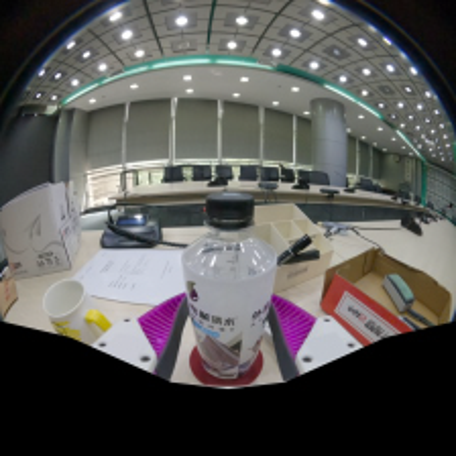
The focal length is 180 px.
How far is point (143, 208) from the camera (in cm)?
157.8
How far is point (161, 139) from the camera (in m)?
4.227
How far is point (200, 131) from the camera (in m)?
4.514
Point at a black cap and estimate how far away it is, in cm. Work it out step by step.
Pixel: (224, 210)
Opposite edges: (206, 210), (253, 210)
Apparent size = 253 − 206 = 47 px
Actual size ≈ 2.7 cm
Depth = focal length × actual size ÷ apparent size = 180 × 2.7 ÷ 47 = 10.3 cm
